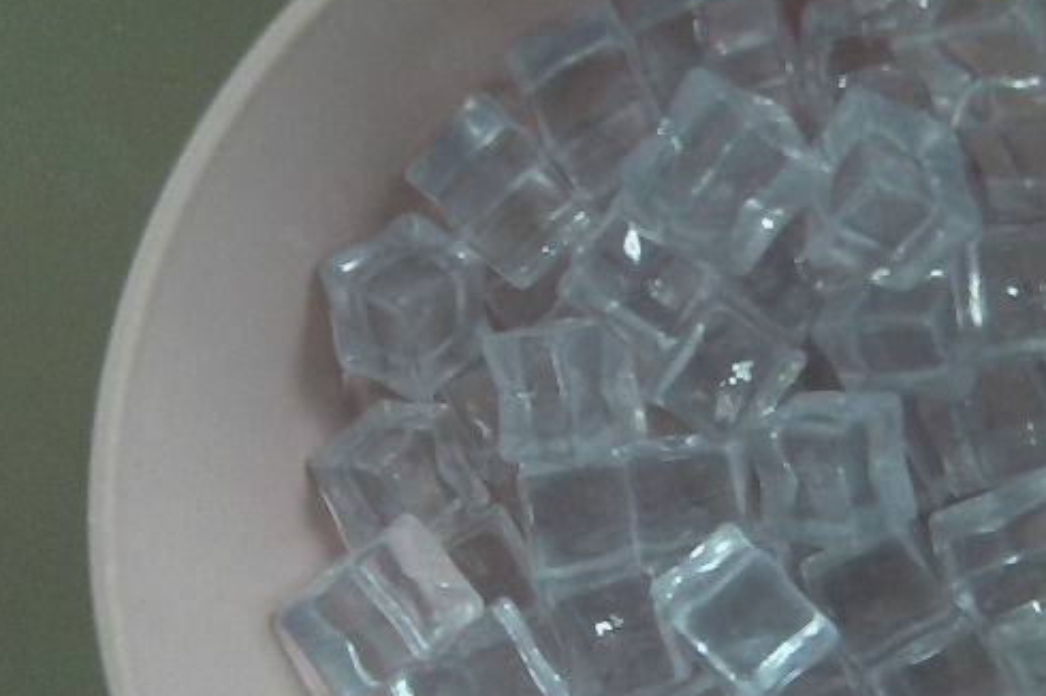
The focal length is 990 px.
The ice located at (485, 171) is roughly 0.020 m across.
The real-world length of the ice located at (485, 171) comes to approximately 0.029 m.
Measured from the camera, the ice located at (485, 171) is 0.172 m away.
